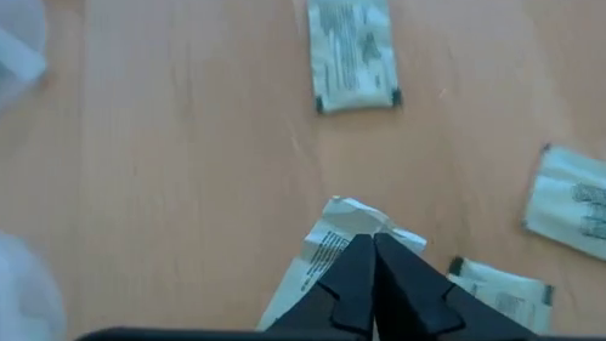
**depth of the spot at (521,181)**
132 mm

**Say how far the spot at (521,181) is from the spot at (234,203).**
101 mm

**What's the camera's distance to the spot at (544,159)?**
134 mm

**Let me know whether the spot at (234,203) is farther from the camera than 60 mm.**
yes

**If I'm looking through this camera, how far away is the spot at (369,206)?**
136 mm

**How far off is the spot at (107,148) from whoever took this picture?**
155 mm

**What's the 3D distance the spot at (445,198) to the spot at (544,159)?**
38 mm

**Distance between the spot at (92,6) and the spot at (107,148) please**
69 mm

